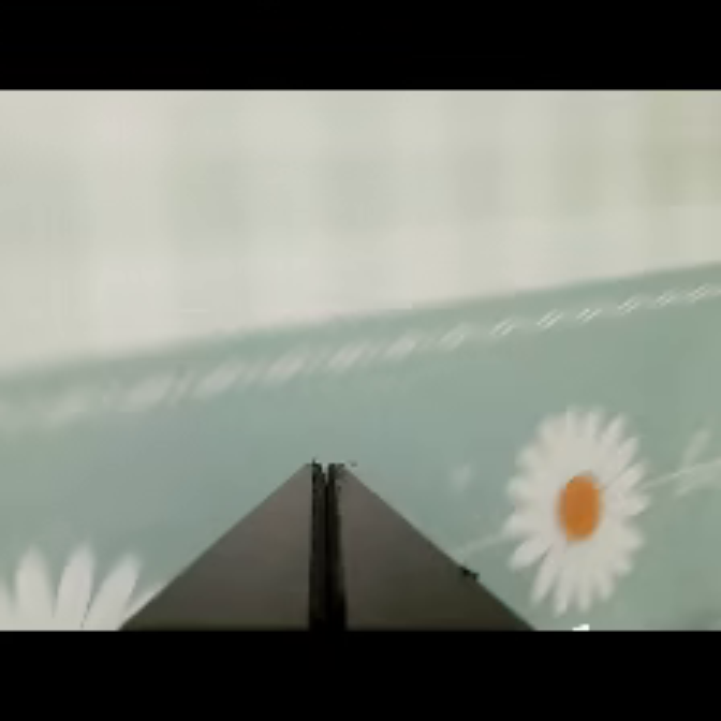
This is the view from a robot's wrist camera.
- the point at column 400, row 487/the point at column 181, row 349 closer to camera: point at column 181, row 349
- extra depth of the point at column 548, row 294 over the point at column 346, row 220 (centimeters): 7.0
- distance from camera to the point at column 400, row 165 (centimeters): 39.9
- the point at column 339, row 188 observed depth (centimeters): 38.2
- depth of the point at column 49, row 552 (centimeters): 32.6
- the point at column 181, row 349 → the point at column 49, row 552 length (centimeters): 10.3
